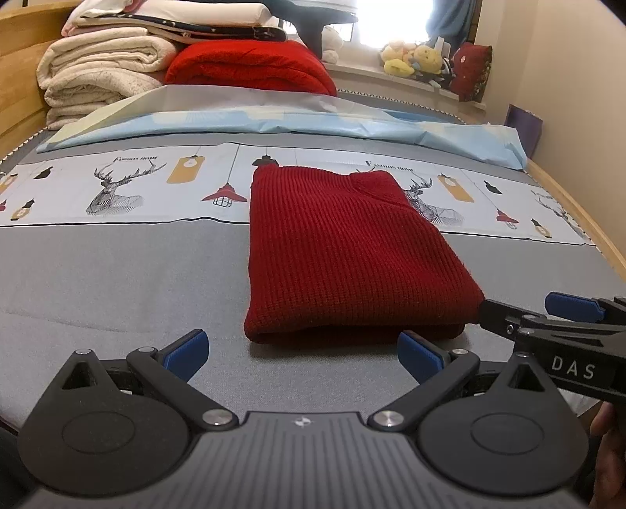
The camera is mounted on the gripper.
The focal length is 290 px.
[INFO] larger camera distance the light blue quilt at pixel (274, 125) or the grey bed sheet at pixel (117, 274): light blue quilt
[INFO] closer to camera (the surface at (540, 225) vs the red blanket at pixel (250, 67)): surface at (540, 225)
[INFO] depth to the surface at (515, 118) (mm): 1102
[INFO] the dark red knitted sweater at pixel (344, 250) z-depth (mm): 280
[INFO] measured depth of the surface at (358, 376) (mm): 277
